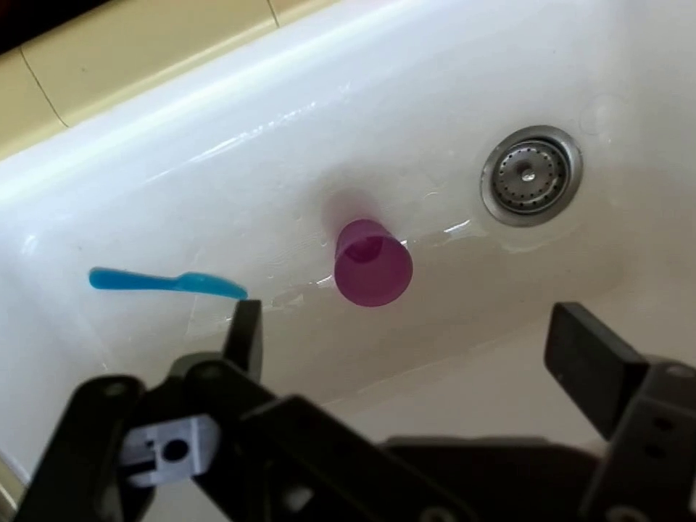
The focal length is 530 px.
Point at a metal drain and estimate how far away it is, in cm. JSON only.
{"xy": [528, 175], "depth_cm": 58.6}
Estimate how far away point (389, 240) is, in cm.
58.0
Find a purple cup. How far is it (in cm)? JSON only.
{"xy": [374, 267], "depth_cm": 57.9}
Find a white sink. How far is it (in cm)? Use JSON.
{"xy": [667, 159], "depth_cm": 53.8}
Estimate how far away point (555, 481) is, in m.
0.086
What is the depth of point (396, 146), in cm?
55.4
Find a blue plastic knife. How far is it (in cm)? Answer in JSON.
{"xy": [167, 280], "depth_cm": 59.6}
